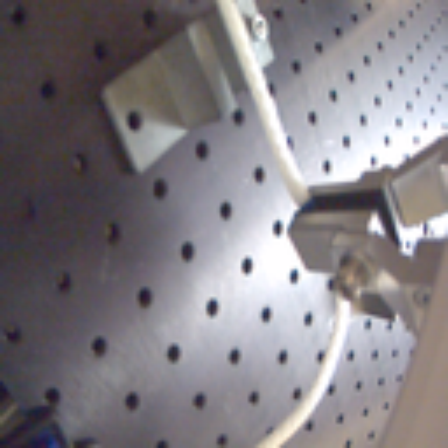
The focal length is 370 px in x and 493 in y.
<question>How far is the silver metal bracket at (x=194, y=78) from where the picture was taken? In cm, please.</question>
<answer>13.4cm</answer>
